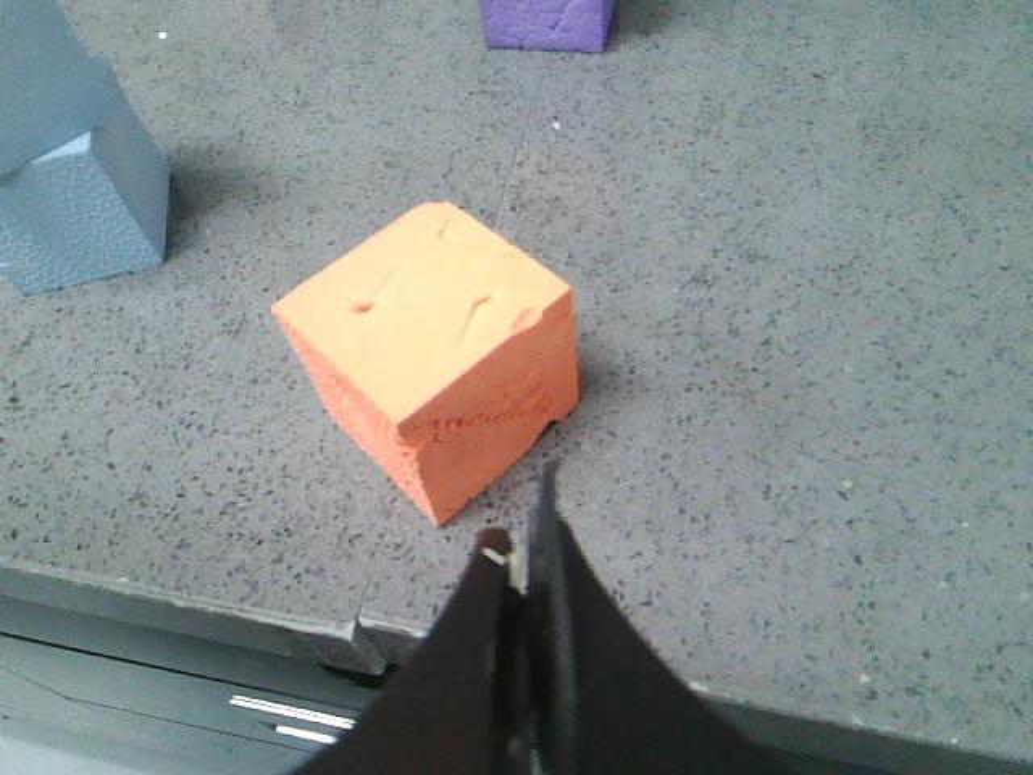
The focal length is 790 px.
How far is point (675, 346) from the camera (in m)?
0.28
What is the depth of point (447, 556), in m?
0.24
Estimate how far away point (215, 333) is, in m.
0.30
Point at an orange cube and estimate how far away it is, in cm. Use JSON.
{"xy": [431, 338], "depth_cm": 21.2}
